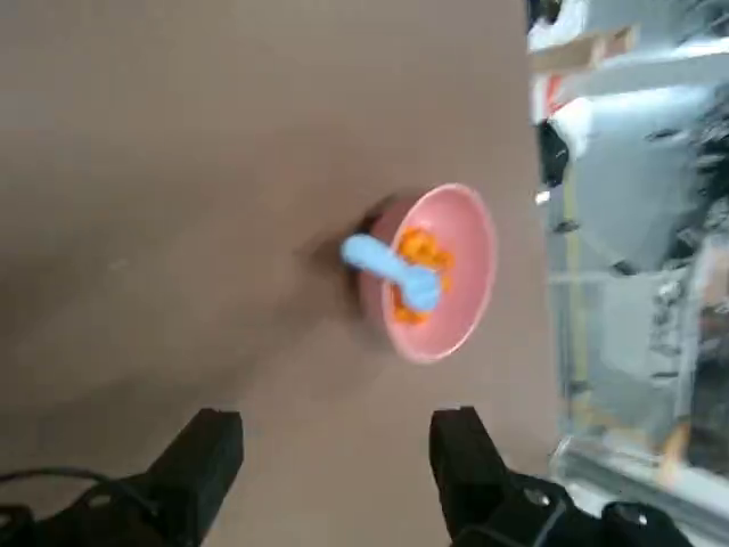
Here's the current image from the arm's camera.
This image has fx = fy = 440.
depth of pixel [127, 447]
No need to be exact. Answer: 0.24 metres.
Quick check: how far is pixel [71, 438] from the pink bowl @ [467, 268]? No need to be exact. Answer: 0.31 metres.
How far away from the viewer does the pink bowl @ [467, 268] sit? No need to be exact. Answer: 0.39 metres.
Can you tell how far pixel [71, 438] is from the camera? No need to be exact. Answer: 0.22 metres.
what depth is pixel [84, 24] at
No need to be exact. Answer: 0.20 metres.
